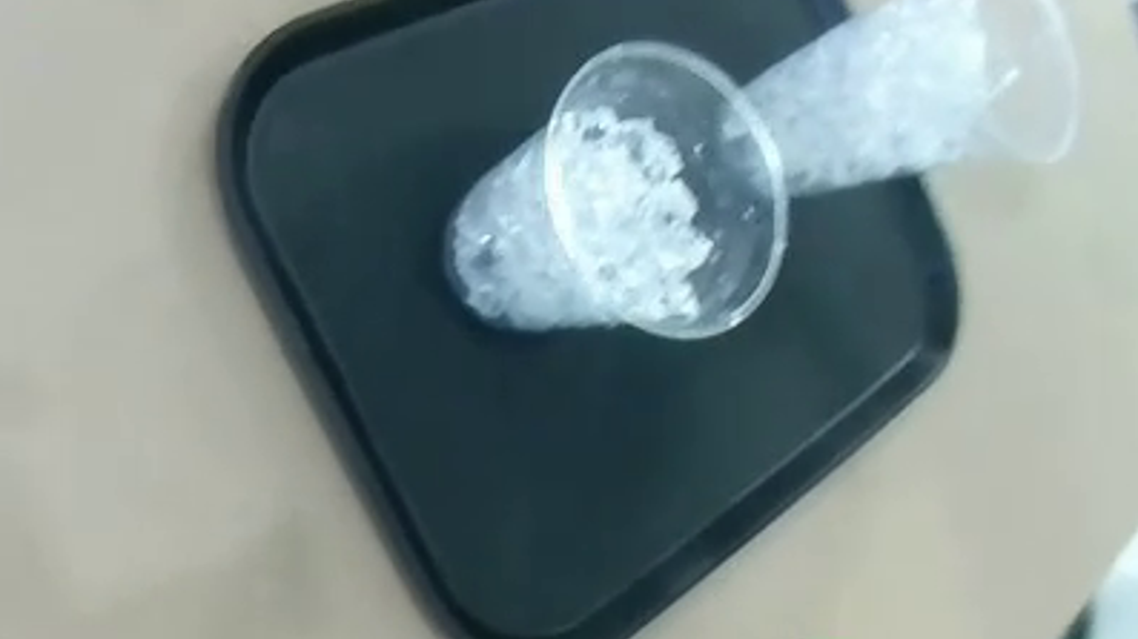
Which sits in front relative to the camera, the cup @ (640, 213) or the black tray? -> the cup
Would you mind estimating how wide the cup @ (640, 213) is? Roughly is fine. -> approximately 0.11 m
